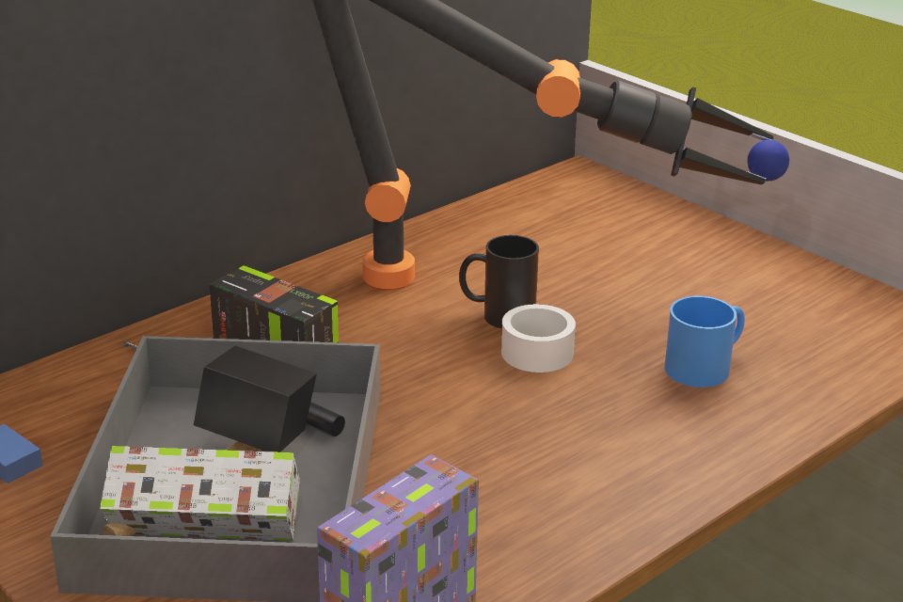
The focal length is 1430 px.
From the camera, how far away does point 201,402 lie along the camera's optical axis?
1.637 metres

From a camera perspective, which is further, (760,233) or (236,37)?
(760,233)

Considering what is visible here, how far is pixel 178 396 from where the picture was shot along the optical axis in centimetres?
181.6

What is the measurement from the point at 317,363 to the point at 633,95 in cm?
54.9

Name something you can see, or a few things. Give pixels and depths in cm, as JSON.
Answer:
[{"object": "box", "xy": [270, 309], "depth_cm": 184.5}]

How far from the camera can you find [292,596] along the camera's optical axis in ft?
4.859

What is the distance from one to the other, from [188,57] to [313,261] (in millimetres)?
393

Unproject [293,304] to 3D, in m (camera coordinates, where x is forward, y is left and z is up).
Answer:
(1.854, 0.204, -0.004)

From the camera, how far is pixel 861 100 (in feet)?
17.387

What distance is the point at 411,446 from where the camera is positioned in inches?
68.19

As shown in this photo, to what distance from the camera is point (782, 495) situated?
240.4 centimetres

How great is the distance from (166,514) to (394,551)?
36.3cm

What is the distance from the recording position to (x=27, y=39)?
1.722 m

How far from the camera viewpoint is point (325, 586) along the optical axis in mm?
1288

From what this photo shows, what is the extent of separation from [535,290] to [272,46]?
0.496 metres

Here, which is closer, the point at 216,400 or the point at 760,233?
the point at 216,400

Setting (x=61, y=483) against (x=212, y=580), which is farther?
(x=61, y=483)

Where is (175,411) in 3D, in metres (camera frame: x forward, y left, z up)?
(1.786, 0.345, -0.138)
